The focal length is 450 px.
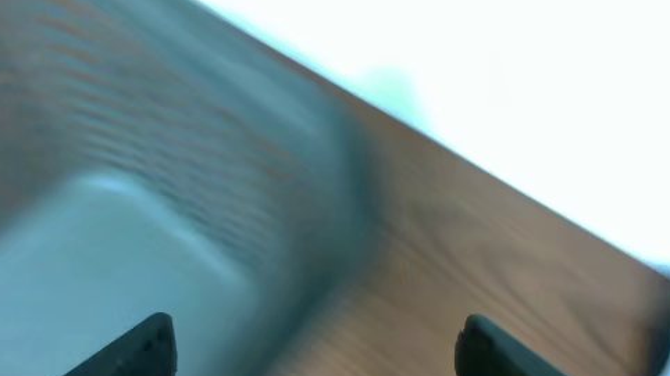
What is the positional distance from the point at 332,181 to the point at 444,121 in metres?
0.15

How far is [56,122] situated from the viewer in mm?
387

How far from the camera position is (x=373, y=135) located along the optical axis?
560 millimetres

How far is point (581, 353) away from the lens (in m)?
0.48

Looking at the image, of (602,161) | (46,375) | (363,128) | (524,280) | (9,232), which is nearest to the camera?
(46,375)

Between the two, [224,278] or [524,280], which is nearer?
[224,278]

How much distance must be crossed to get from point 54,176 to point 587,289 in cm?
57.1

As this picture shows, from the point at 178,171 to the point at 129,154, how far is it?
50 millimetres

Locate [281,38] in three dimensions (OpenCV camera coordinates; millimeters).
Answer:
(-70, -196, 581)

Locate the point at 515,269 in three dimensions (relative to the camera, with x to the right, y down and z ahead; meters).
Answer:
(0.200, 0.091, 0.512)

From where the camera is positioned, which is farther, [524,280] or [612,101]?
[524,280]

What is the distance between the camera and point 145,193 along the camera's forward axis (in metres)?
0.46

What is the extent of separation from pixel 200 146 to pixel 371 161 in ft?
0.66

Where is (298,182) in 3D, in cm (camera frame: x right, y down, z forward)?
(-4.1, -0.6, 49.4)

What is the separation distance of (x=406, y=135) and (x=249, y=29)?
0.26 metres

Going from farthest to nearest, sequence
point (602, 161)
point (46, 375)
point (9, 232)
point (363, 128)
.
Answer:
point (363, 128)
point (602, 161)
point (9, 232)
point (46, 375)

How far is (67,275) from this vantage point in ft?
1.35

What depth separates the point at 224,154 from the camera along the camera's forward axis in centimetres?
46.0

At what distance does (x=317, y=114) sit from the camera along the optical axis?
1.697 feet

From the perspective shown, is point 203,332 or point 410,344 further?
point 410,344

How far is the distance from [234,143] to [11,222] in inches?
8.58

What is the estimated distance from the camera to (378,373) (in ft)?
1.44

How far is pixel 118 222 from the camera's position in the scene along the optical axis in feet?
1.45
